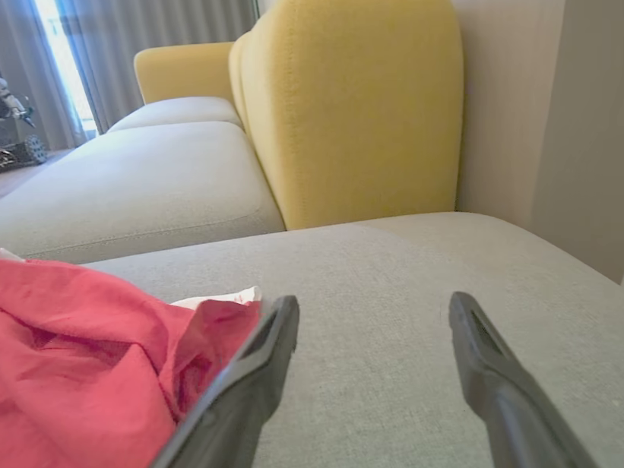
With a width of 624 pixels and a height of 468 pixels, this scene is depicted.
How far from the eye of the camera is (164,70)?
274.7cm

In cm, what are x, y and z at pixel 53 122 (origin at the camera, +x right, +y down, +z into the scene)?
(-209.4, -89.7, 345.0)

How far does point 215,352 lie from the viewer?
0.809ft

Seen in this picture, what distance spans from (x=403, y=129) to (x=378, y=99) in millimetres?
62

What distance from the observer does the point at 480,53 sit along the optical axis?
0.570m

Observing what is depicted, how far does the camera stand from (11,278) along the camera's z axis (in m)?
0.290

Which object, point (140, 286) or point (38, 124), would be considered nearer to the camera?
point (140, 286)

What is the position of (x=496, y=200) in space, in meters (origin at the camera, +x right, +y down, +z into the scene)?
(0.300, -0.056, 0.584)

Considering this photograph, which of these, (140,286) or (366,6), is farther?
(366,6)

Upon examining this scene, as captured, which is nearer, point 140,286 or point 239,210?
point 140,286

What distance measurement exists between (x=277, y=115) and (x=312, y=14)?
142 millimetres

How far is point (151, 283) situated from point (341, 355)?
211mm

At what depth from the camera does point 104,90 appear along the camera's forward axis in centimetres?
346.8

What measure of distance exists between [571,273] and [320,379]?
0.263 meters

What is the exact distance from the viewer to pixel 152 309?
25.8cm

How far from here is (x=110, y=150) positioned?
1.130m

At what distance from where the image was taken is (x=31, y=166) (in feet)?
9.980

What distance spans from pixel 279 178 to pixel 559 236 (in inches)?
18.43

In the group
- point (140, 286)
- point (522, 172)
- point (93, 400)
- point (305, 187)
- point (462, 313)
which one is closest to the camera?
point (462, 313)

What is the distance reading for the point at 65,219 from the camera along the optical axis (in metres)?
0.666

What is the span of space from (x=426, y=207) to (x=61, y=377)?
0.568 metres

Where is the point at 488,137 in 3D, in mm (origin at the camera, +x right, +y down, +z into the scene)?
(280, -154, 580)

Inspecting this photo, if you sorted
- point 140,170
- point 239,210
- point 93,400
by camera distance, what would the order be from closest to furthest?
point 93,400
point 239,210
point 140,170
